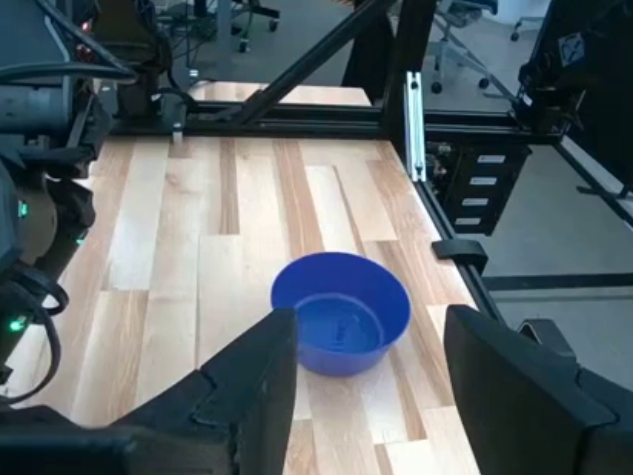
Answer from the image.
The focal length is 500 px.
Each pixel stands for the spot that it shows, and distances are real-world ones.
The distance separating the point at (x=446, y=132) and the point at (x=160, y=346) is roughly 55 cm.
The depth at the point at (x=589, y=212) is 241 cm.
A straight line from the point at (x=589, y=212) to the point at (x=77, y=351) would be 253 cm long.
